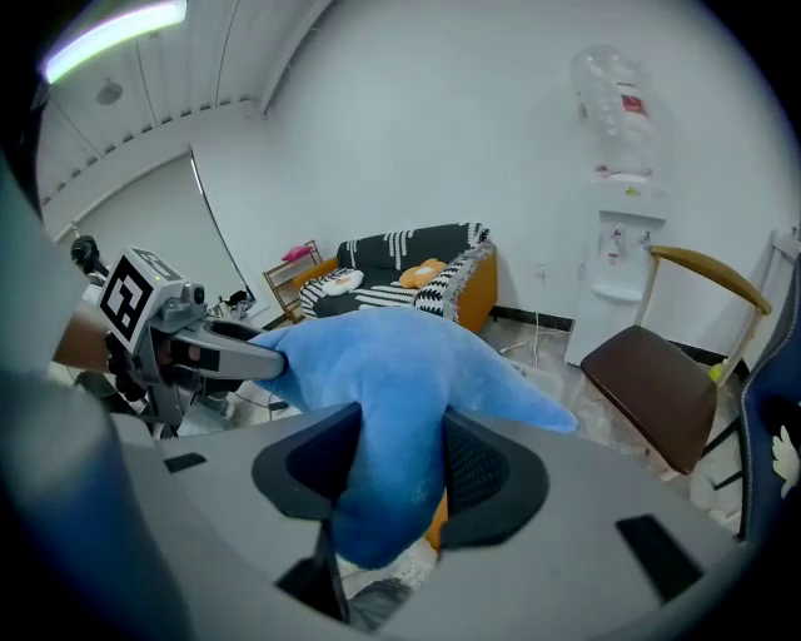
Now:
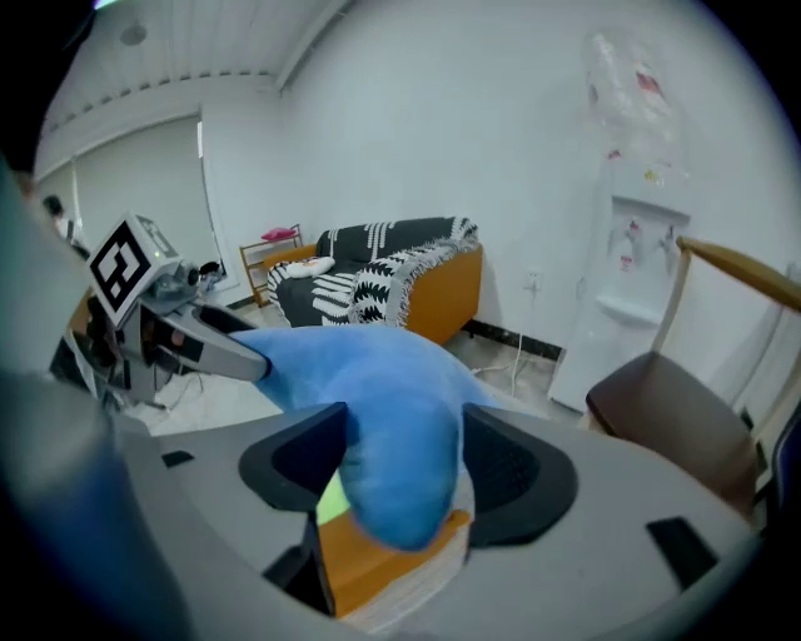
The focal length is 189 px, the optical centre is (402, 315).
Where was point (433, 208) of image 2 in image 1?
[445, 213]
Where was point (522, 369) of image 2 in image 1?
[541, 342]
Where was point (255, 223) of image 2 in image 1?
[271, 246]
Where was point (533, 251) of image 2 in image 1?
[539, 245]
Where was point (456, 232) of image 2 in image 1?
[471, 237]
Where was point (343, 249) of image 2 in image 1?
[365, 259]
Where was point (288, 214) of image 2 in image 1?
[300, 231]
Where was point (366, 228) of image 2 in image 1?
[385, 238]
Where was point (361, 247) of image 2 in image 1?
[383, 256]
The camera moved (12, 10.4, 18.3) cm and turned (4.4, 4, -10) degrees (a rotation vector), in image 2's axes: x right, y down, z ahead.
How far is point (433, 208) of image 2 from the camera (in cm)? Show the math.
Same point in image 1: (445, 213)
Lens distortion: too large to triangulate
Depth by eye ≈ 94.4 cm
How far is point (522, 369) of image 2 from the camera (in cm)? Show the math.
Same point in image 1: (541, 342)
Lens distortion: too large to triangulate
Depth by eye ≈ 78.9 cm
